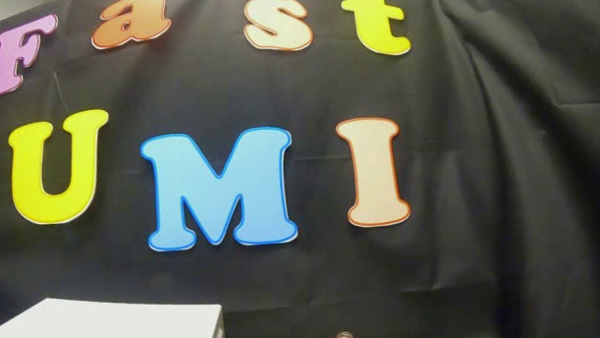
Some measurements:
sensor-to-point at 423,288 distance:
741mm
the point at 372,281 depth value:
728mm
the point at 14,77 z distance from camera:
608mm
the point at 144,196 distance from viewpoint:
663mm
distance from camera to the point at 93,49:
672mm
